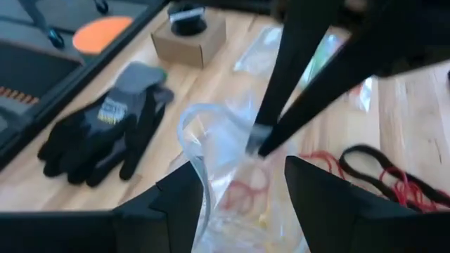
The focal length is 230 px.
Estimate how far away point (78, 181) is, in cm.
29.5
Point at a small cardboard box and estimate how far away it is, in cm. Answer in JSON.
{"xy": [191, 50], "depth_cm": 40.6}
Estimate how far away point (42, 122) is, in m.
0.35
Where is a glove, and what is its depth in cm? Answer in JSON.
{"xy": [100, 137], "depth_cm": 32.2}
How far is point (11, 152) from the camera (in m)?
0.32
